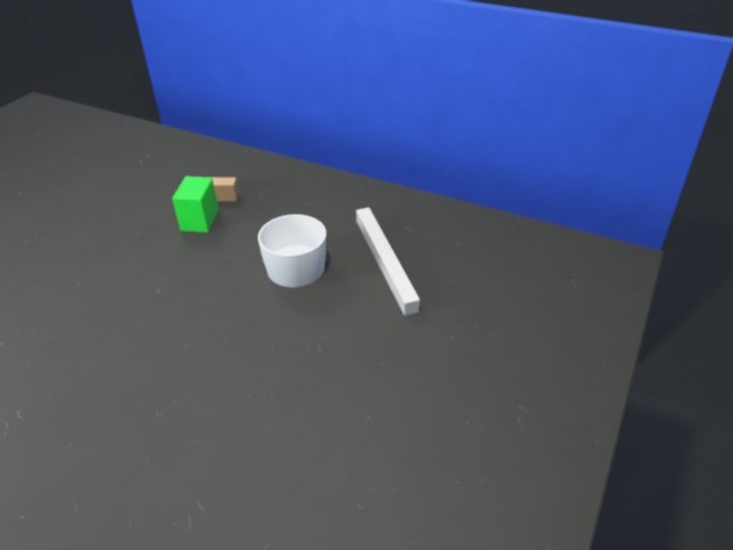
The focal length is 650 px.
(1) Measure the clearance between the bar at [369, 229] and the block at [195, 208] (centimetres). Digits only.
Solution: 20
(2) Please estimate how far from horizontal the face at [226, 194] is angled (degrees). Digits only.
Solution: 90
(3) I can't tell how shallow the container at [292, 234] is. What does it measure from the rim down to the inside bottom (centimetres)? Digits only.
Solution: 5
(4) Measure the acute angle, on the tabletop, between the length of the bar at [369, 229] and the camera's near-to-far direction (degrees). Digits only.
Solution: 16
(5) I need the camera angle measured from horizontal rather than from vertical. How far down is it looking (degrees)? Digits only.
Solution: 41
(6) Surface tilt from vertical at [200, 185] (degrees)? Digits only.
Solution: 89
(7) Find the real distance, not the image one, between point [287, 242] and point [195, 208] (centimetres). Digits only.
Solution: 13
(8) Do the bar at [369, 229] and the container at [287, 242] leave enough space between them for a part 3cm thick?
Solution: yes
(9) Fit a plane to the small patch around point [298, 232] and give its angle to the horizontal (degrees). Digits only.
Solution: 85
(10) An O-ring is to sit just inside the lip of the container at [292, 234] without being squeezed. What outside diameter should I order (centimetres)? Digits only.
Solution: 8
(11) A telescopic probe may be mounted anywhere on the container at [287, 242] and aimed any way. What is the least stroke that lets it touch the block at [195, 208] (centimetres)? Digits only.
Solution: 11
